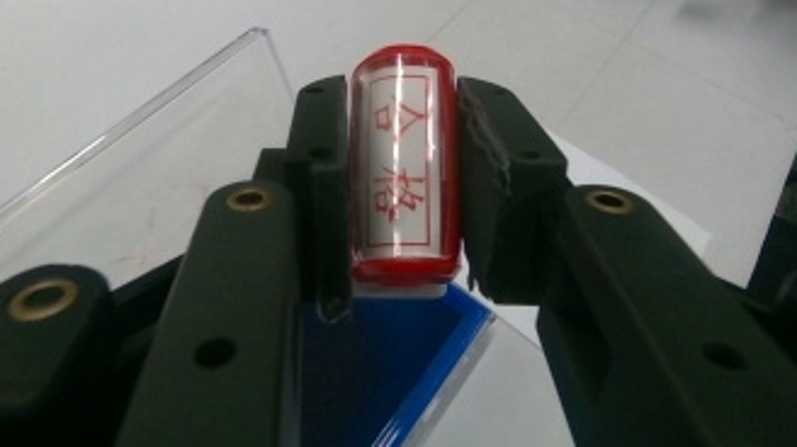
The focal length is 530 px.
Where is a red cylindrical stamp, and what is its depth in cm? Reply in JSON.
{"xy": [404, 227], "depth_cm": 10.1}
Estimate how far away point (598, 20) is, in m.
0.34
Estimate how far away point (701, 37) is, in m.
0.33
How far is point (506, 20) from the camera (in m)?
0.33
